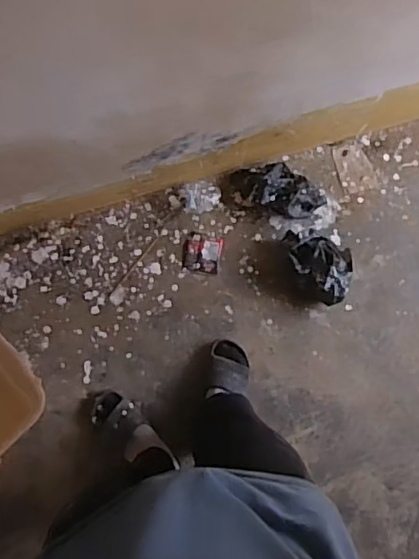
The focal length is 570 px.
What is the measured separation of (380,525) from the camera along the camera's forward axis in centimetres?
138.7

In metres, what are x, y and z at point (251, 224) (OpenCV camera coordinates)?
(0.102, -0.138, 1.402)

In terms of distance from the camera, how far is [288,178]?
134.7 cm

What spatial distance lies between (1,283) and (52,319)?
14.4cm

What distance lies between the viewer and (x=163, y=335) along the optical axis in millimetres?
1363

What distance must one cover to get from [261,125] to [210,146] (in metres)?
0.110

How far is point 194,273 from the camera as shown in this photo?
4.541 feet

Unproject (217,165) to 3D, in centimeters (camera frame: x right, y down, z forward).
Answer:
(1.9, -27.5, 134.1)

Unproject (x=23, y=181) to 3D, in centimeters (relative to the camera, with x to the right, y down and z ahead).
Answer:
(-34.5, -18.4, 104.1)

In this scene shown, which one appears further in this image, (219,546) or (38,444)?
(38,444)

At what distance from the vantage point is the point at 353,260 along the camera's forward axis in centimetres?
140.7

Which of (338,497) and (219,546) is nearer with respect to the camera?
(219,546)

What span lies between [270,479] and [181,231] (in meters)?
0.864

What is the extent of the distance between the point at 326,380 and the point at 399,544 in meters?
0.417

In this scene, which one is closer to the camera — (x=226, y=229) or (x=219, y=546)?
(x=219, y=546)

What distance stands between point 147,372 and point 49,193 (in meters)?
0.486

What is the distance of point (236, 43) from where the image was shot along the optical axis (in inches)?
28.43

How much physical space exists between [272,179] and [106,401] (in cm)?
64.2

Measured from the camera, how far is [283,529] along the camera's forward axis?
0.524 meters

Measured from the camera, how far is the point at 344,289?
1361mm

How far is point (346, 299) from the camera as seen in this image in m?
1.424
